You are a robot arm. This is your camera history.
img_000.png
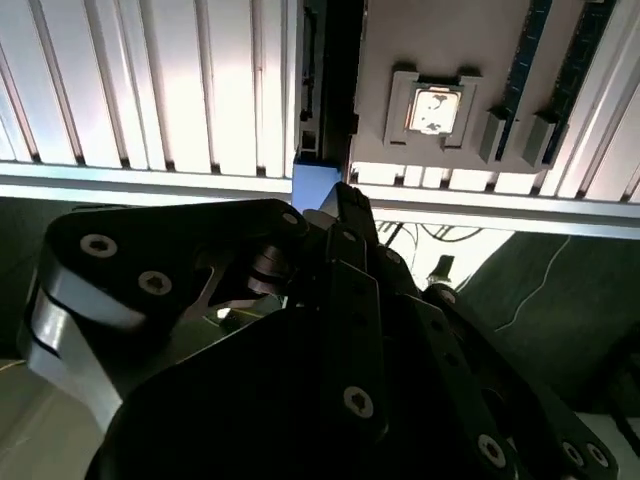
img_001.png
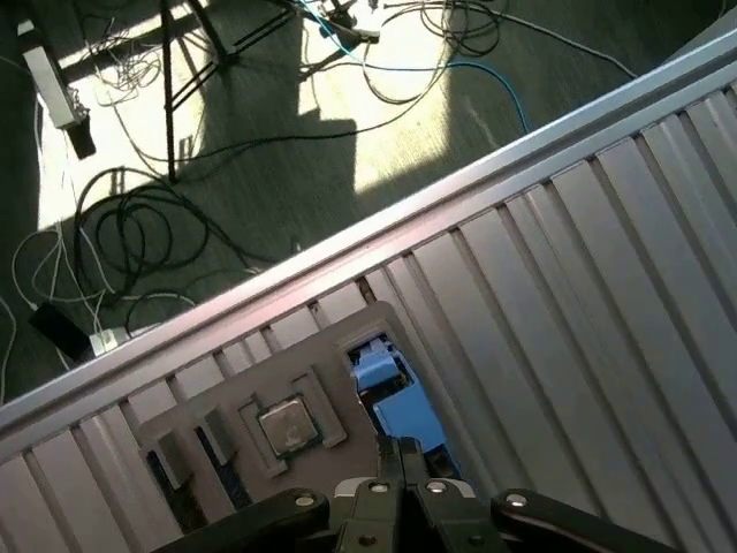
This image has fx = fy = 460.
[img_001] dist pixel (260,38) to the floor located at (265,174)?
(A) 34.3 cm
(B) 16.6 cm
A
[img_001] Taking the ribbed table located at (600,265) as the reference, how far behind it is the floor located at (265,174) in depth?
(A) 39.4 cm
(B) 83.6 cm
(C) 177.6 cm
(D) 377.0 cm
B
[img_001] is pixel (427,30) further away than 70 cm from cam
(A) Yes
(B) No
A
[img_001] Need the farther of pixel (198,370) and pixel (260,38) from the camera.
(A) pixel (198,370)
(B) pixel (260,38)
B
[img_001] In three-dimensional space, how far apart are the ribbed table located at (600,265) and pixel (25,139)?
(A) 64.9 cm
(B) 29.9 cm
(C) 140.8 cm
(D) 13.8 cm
C
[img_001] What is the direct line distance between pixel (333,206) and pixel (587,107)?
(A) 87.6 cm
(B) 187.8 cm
A
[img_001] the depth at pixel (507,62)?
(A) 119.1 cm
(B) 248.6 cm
A
